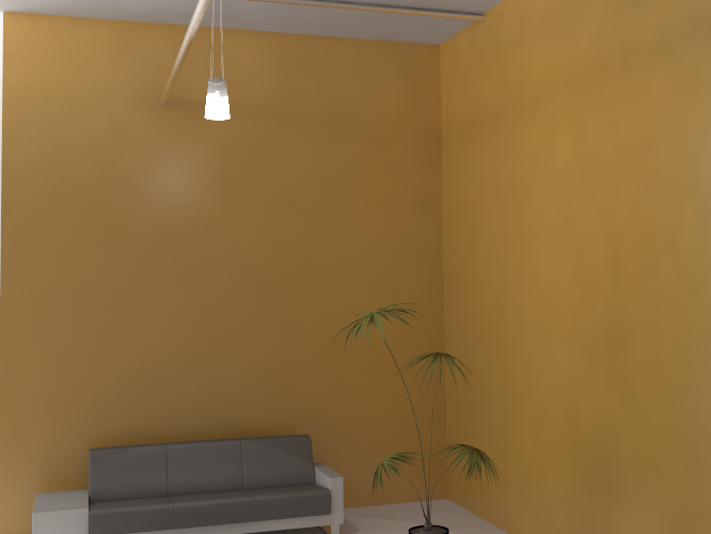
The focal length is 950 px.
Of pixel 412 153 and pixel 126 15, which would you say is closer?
pixel 126 15

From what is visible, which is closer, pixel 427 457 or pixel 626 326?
pixel 626 326

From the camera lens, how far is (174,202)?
8.67 m

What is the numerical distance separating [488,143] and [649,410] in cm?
318

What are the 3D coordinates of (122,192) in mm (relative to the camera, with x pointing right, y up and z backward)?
(-2069, 663, -8548)

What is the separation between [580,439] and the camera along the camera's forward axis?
6744mm

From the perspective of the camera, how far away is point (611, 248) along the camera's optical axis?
630 centimetres

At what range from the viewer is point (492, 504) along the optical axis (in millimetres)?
8248

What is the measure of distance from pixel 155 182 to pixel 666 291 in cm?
481

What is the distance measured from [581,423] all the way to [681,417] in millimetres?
1235

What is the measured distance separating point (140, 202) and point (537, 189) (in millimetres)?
3570

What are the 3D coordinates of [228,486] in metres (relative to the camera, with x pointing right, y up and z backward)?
(-1.07, -1.87, -8.22)

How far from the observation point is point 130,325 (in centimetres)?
854

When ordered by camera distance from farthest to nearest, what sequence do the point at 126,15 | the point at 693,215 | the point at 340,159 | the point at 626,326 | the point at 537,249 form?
the point at 340,159 > the point at 126,15 > the point at 537,249 > the point at 626,326 > the point at 693,215

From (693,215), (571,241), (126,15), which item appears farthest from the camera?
(126,15)

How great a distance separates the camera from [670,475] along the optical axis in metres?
5.67

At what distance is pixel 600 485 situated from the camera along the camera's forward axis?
6.48 meters

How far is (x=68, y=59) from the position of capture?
333 inches

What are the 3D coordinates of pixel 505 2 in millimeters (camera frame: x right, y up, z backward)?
(1270, 2241, -7896)

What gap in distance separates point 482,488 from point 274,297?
2565 mm

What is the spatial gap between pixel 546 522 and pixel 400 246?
3099 millimetres

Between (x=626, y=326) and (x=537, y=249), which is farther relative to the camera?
(x=537, y=249)

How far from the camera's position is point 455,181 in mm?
9037
